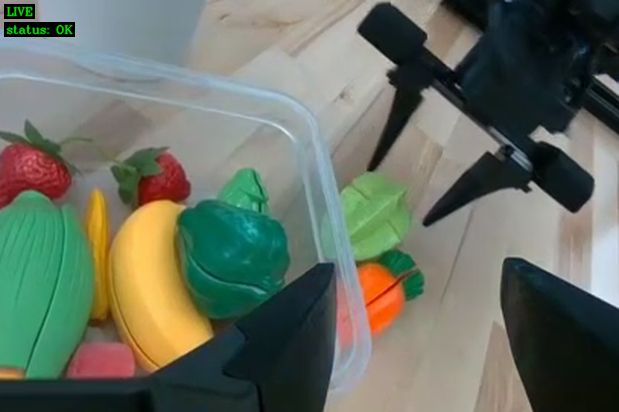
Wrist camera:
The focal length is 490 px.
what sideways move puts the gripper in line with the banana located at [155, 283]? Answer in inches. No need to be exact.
4 inches left or so.
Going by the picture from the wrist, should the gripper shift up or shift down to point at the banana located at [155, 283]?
Move the hand down.
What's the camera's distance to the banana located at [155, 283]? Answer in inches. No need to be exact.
Its depth is about 8 inches.
